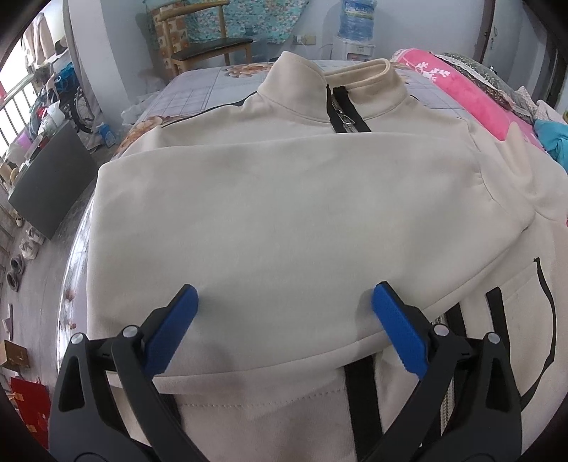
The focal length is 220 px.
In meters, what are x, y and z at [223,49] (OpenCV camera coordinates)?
(-0.314, -0.903, 0.808)

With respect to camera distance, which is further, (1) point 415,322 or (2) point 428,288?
(2) point 428,288

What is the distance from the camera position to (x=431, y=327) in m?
0.064

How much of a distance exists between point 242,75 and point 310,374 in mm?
426

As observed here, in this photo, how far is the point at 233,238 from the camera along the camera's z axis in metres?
0.125

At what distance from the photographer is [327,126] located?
8.02 inches

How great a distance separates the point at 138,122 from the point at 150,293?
0.280 meters

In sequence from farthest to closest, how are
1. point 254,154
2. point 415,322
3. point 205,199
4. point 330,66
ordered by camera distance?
1. point 330,66
2. point 254,154
3. point 205,199
4. point 415,322

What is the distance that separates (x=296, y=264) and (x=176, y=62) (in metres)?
1.266

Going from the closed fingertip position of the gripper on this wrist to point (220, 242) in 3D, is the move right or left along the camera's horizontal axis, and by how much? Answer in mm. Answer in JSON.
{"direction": "left", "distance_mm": 37}

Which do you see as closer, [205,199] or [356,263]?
[356,263]

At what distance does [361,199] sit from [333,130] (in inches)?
3.91

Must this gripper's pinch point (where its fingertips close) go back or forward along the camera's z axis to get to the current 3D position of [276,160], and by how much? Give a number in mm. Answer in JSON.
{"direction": "forward", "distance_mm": 26}

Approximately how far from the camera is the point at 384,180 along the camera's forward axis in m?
0.147

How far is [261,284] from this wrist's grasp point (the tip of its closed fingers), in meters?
0.024

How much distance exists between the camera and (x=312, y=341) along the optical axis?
9.6cm

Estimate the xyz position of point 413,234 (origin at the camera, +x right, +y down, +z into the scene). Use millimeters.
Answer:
(83, 5, 124)

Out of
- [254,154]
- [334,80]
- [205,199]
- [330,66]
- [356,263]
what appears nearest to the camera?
[356,263]

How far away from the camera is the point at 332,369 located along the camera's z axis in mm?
90

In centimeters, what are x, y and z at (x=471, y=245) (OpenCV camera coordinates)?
(14.0, 1.4, 11.9)

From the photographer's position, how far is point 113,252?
4.35 inches

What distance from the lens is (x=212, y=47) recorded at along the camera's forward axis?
82.1 centimetres

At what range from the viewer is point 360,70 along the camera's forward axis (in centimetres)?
21.7

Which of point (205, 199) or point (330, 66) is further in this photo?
point (330, 66)

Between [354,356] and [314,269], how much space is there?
2.04 inches

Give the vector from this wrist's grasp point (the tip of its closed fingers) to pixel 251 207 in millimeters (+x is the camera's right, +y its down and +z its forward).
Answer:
(-21, -47, 7)
